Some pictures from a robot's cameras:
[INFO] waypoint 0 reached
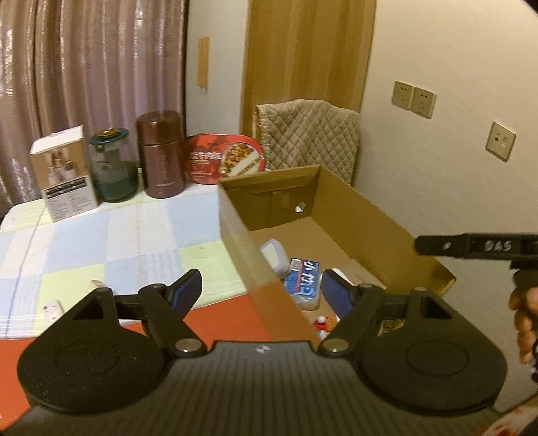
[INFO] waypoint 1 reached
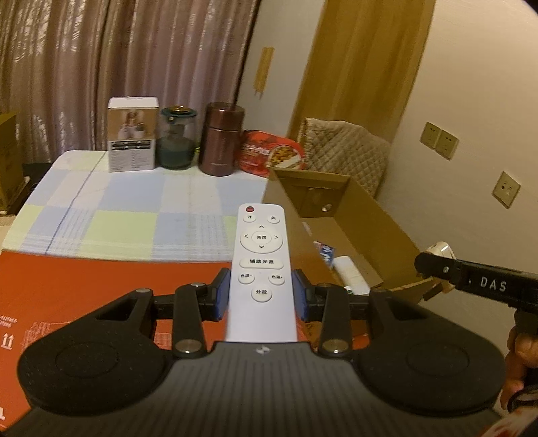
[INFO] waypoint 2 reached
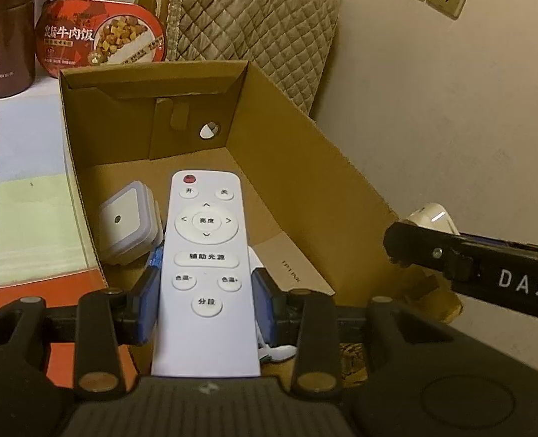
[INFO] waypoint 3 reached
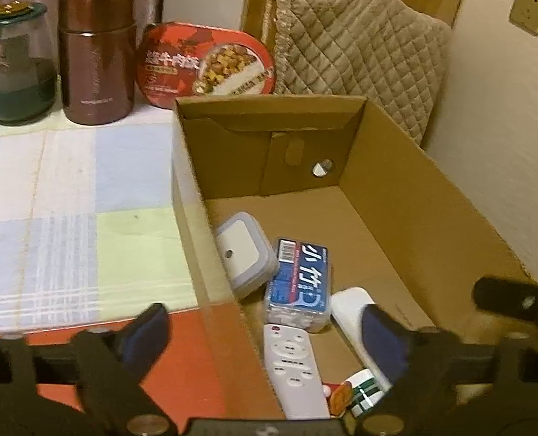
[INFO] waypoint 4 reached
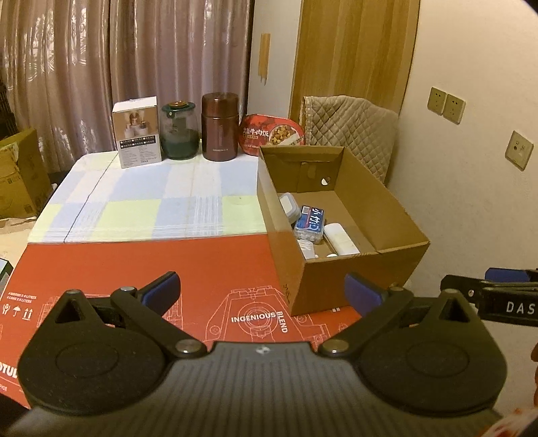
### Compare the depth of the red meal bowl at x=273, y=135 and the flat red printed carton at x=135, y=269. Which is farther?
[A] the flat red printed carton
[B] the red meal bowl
B

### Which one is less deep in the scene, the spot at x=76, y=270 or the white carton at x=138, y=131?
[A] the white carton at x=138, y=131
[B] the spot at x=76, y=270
B

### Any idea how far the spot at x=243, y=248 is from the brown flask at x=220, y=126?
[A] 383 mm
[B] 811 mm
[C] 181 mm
A

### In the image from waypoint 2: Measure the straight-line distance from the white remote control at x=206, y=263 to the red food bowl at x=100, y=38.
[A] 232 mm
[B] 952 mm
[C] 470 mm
C

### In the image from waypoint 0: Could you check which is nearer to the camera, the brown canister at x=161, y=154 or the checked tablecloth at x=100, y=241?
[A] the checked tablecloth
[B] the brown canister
A

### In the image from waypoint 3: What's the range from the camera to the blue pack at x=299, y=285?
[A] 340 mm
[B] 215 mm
A

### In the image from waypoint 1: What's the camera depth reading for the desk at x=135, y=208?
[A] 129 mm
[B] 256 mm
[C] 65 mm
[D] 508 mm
D

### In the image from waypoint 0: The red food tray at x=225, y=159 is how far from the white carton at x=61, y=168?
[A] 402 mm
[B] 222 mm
A

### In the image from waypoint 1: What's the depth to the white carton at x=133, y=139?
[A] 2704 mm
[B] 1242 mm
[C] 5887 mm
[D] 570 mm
D

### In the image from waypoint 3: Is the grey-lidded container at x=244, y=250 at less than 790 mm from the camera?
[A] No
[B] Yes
B

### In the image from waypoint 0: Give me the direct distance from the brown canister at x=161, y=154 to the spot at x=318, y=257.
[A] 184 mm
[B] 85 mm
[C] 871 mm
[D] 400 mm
D

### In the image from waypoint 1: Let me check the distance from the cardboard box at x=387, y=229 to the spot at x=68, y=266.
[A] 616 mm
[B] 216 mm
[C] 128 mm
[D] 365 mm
A

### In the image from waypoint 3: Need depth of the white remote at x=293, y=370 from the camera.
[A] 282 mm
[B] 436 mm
A

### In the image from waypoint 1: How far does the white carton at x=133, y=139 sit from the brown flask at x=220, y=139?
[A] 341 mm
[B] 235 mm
B

